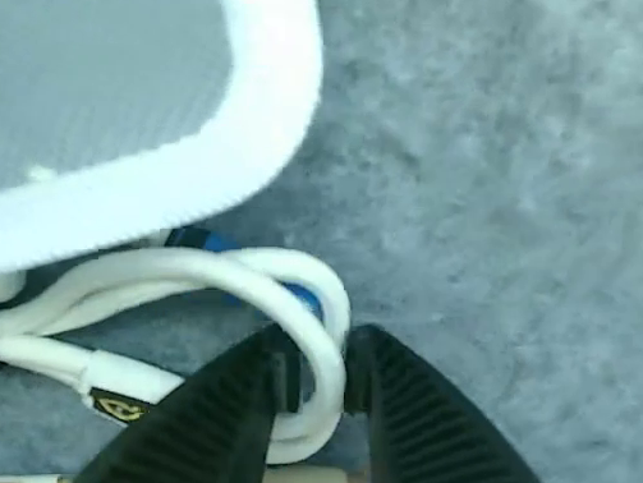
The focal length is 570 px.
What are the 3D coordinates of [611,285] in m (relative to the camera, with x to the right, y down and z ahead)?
(0.064, 0.010, 0.127)

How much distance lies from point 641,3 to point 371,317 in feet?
0.27

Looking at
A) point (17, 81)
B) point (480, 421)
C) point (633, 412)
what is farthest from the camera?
point (633, 412)

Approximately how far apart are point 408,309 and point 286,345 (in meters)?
0.03

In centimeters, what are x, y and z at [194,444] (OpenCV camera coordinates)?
(-2.0, 3.2, 9.1)

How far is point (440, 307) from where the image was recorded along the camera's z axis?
13.1 centimetres

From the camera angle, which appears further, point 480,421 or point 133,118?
point 133,118

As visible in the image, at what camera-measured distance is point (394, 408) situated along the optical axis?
0.324 feet

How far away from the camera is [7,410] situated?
0.15 meters

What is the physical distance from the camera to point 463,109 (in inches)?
4.46

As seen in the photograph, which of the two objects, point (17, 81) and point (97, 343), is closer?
point (17, 81)

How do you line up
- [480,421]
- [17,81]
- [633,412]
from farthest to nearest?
[633,412], [17,81], [480,421]

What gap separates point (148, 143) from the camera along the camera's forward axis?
11.9cm

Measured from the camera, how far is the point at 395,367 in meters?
0.11

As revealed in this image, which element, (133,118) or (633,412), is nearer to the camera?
(133,118)

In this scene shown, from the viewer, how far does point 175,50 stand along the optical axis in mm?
112

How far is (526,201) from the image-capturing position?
4.73 inches

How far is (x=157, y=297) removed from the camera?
0.406ft

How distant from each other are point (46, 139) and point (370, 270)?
2.88 inches

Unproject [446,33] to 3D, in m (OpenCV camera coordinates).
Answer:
(0.024, -0.039, 0.108)

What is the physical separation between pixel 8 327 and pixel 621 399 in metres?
0.14

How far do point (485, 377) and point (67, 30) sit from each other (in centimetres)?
11.7

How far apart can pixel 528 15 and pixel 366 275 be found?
62 millimetres
